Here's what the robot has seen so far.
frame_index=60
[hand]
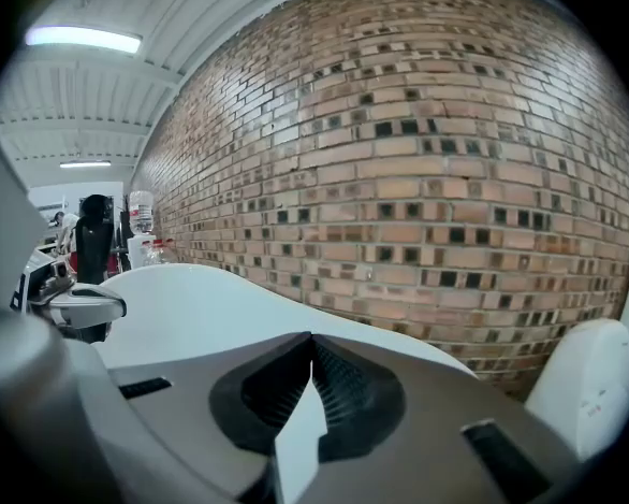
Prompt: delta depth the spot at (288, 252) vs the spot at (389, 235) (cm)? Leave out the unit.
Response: 16

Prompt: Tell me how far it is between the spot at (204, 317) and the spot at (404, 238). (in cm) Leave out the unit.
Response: 88

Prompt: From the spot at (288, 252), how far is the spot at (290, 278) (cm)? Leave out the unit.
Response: 10

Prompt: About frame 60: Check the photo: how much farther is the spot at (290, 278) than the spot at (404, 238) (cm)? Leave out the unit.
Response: 20

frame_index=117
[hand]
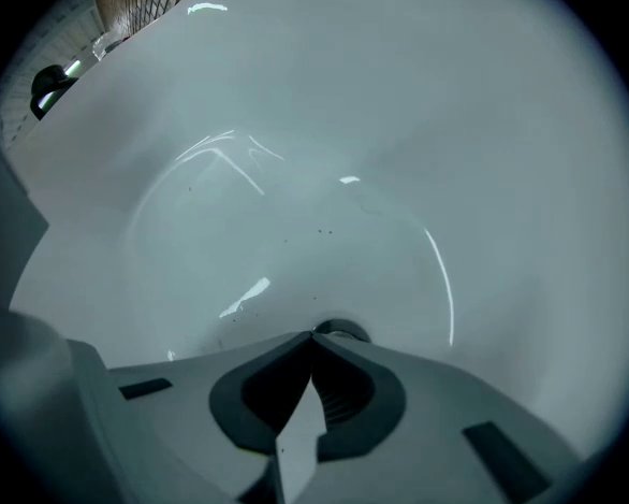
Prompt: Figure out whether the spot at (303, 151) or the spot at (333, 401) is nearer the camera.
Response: spot at (333, 401)

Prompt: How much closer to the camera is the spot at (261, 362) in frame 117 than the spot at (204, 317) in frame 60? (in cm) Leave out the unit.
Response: 59

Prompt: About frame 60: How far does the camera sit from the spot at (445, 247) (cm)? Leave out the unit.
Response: 36

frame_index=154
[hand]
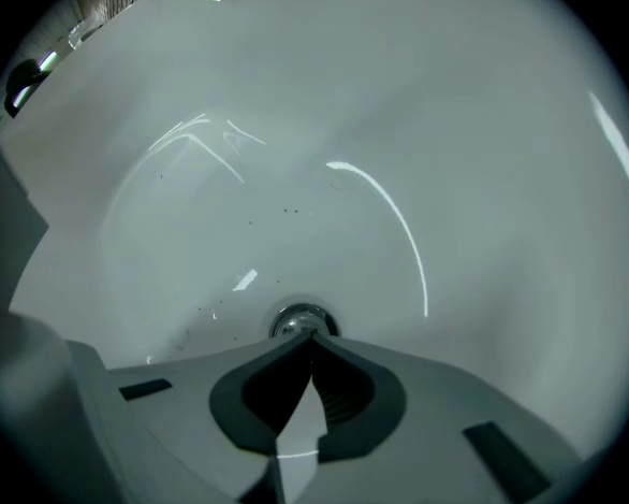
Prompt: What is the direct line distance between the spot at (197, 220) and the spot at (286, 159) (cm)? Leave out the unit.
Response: 14

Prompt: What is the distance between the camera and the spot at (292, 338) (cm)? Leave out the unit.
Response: 10

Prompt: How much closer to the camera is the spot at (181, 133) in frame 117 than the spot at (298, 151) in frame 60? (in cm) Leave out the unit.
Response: 19

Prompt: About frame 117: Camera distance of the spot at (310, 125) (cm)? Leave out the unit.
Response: 19

